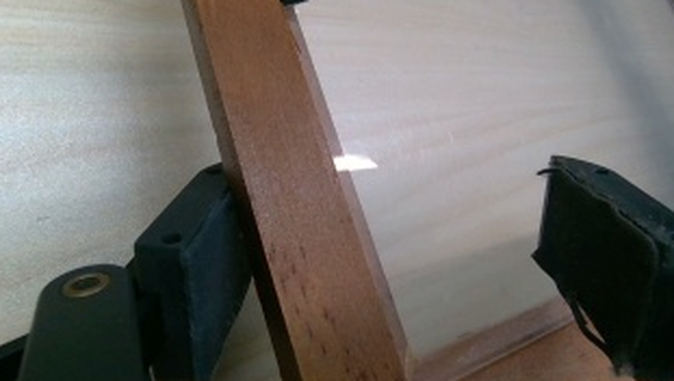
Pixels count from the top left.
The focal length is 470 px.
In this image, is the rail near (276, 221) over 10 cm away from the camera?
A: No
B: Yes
A
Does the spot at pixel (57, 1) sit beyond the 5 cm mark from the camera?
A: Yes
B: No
A
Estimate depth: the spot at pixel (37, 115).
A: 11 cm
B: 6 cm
A
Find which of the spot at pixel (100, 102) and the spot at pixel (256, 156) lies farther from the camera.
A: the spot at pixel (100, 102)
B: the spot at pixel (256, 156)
A
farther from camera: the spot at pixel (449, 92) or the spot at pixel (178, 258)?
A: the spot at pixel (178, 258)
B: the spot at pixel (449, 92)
B
